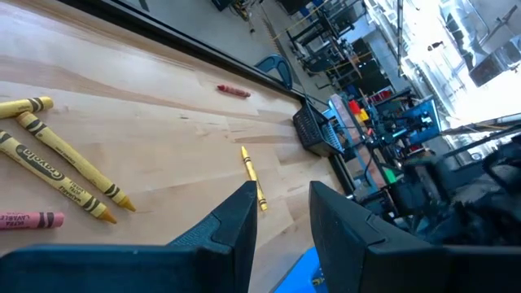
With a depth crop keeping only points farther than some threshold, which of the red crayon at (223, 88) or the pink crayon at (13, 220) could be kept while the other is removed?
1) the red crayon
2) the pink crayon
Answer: 1
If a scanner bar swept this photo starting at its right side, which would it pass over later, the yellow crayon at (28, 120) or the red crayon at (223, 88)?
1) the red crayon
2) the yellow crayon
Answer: 2
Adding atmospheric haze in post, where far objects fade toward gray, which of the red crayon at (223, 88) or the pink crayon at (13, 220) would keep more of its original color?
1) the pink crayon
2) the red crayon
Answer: 1
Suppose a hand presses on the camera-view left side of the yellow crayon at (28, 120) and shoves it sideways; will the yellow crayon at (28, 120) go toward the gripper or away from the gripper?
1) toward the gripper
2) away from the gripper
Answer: 1
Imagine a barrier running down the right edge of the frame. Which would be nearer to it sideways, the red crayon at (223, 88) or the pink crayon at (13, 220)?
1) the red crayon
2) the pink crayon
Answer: 1
